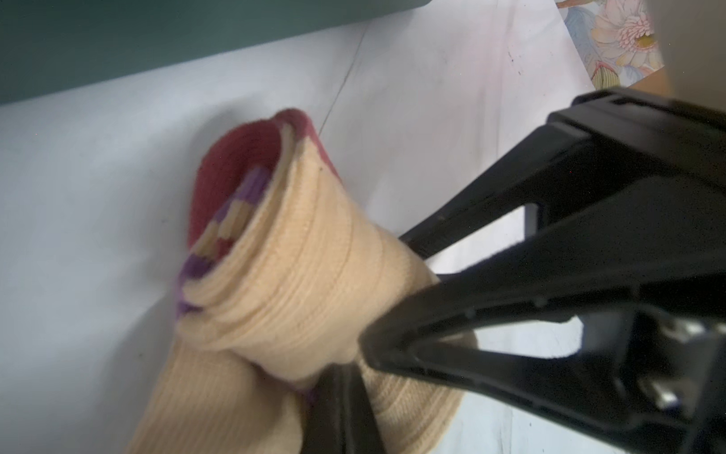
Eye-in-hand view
does the roll seen at (289, 282) exceed 5.6 inches in distance from the camera
(A) Yes
(B) No
Answer: B
Distance from camera to the point at (540, 17) minus distance to the point at (675, 371): what is it?
(A) 7 inches
(B) 12 inches
(C) 4 inches
Answer: B
what is distance of the point at (294, 358) to the camera
(A) 2 inches
(B) 3 inches
Answer: B
Need depth of the point at (518, 54) from the camera.
(A) 12 inches
(B) 22 inches
Answer: A
Checking: how far is the point at (291, 61) from my camera right now?
(A) 5 inches
(B) 9 inches
Answer: A
Tell me how far into the scene the point at (153, 169) sits, measured from the camera.
(A) 2 inches
(B) 3 inches
Answer: B
Is the point at (263, 294) at less than 1 inch from the camera?
(A) No
(B) Yes
Answer: A
If you measured straight from the roll seen at (289, 282) to the point at (675, 371) with a ruler, what would you get?
(A) 2 inches
(B) 3 inches
Answer: B
